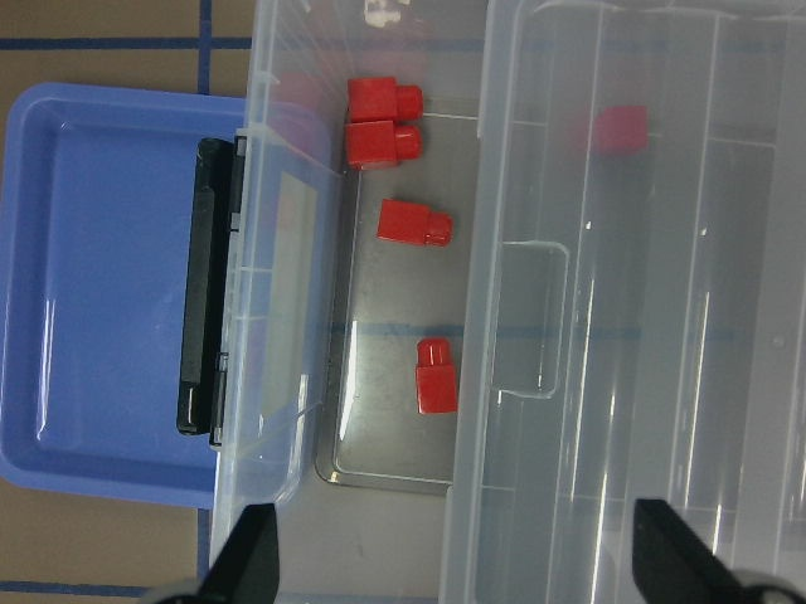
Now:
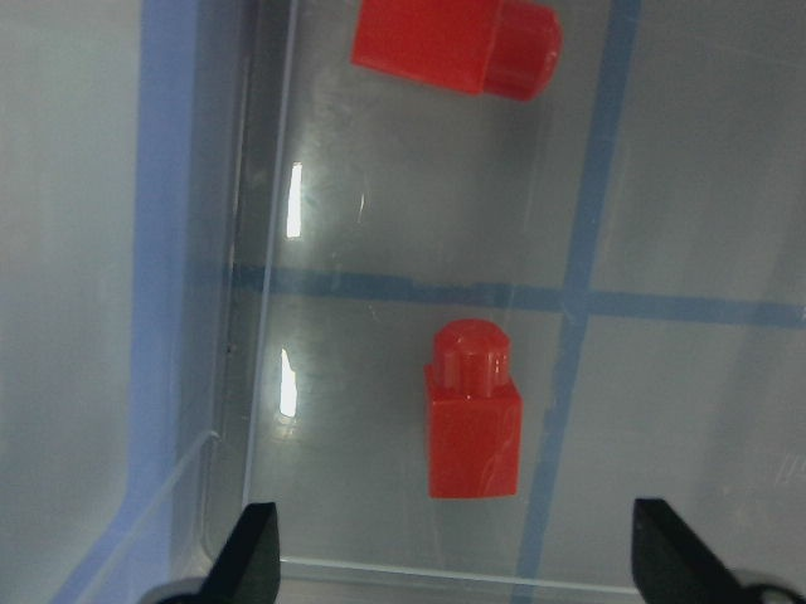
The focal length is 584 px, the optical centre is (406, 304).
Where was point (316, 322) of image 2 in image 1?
[368, 346]
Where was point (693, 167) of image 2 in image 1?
[524, 268]
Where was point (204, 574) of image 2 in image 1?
[316, 482]
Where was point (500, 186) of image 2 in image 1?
[442, 282]
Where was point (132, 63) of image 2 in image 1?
[310, 243]
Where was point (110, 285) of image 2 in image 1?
[301, 310]
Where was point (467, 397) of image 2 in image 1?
[431, 365]
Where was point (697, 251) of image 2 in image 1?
[534, 304]
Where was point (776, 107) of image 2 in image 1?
[555, 241]
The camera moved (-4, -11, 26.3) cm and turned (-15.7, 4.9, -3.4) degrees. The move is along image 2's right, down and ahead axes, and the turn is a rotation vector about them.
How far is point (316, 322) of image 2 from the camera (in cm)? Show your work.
Match in image 1: (368, 346)
Lens distortion: small
Corrected for the turn = (368, 346) rotated by (15.7, -4.9, 3.4) degrees = (318, 180)
Parallax in y = 180 − 322 = -142 px
Pixels from centre = 180 − 304 = -124 px
Depth = (focal length × move down − pixels from centre × move ahead) / parallax = (584 × (-11) − (-124) × 26.3) / (-142) = (-6424 − (-3261.2)) / (-142) = -3162.8 / (-142) = 22.3 cm
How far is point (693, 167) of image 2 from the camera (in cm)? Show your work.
Match in image 1: (524, 268)
Lens distortion: small
Corrected for the turn = (524, 268) rotated by (15.7, -4.9, 3.4) degrees = (484, 108)
Parallax in x = 484 − 693 = -209 px
Pixels from centre = 484 − 406 = 78 px
Depth = (focal length × move right − pixels from centre × move ahead) / parallax = (584 × (-4) − 78 × 26.3) / (-209) = (-2336 − 2051.4) / (-209) = -4387.4 / (-209) = 21.0 cm
